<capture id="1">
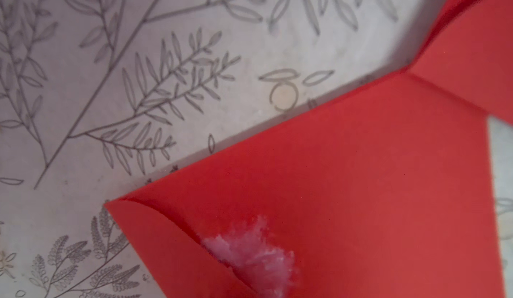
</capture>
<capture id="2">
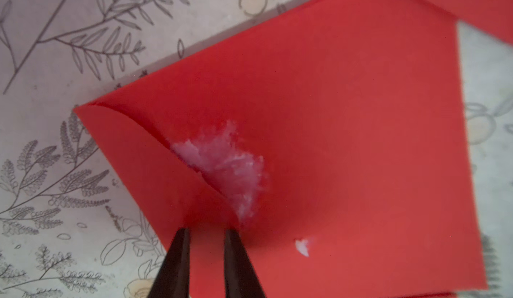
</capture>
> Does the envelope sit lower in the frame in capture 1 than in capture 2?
Yes.
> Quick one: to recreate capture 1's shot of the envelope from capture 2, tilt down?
No.
